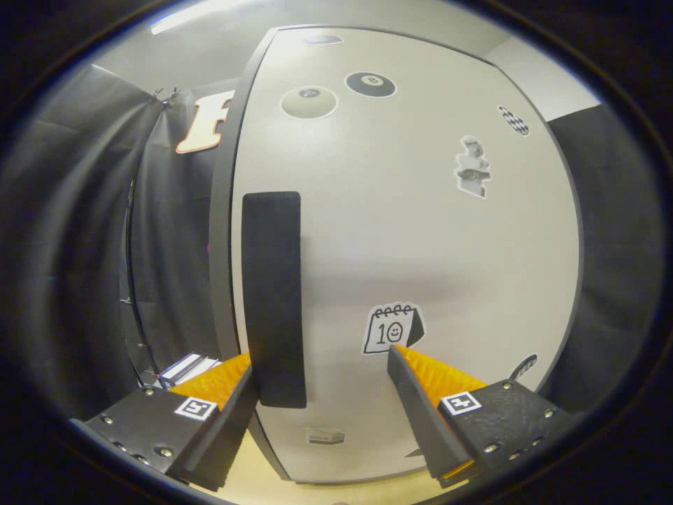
Query: I need to know: is the white flat-panelled cabinet door at (437, 245) over 20 centimetres from the camera? Answer yes or no.
Result: No
Query: Estimate how far from the lens pixel (423, 193) is. Give it in centimeters. Number only.
Result: 14.6
Query: How much deeper does pixel (146, 285) sit in the image than pixel (423, 223)? Give it in centimeters. Number only.
Result: 38.0
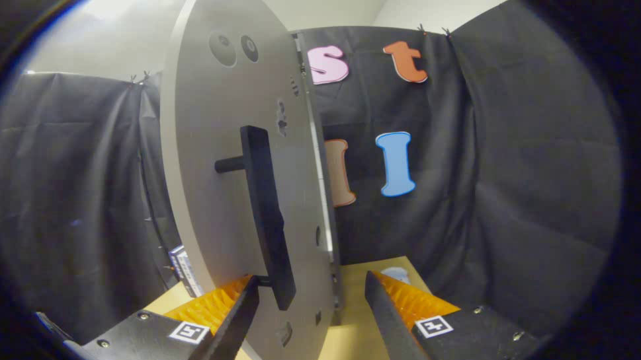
Query: I need to know: is the yellow wooden table at (356, 337) over 110 centimetres from the camera? Answer yes or no.
Result: No
Query: Estimate how far from the lens pixel (178, 236) is. Give it in centimeters. Number only.
Result: 95.3
